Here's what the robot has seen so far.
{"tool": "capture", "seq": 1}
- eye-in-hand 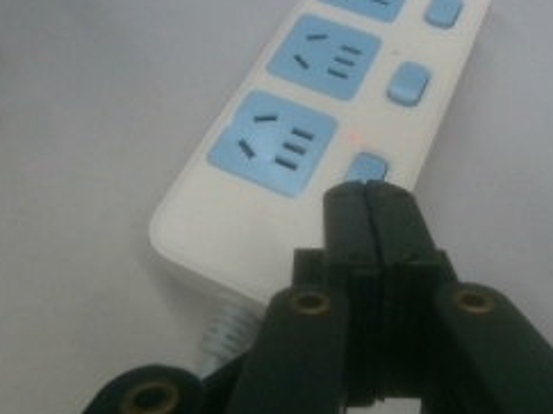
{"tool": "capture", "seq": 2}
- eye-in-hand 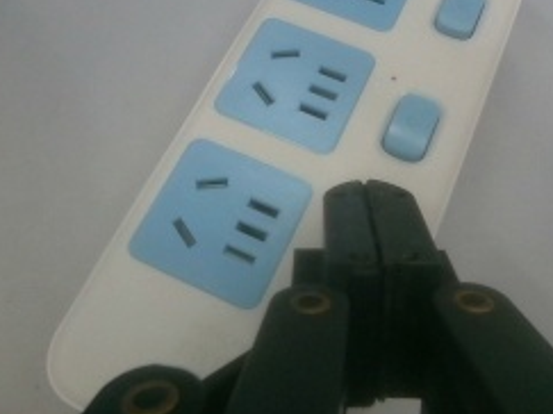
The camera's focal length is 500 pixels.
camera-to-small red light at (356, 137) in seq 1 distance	166 millimeters
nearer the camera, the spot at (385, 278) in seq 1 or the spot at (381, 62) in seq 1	the spot at (385, 278) in seq 1
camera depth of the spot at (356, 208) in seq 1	106 millimeters
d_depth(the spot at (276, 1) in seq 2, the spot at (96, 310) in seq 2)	27 millimeters
